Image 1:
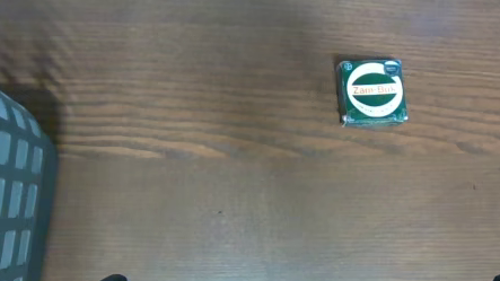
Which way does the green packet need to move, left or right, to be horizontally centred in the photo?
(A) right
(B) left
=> B
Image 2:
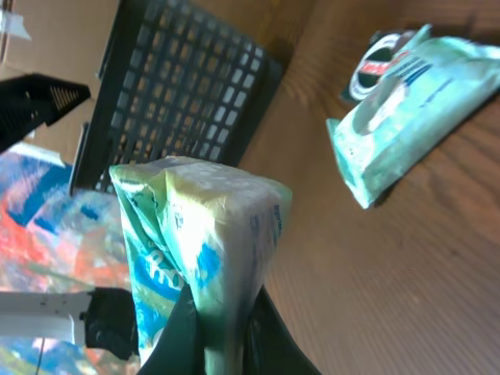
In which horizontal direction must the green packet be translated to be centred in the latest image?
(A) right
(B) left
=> B
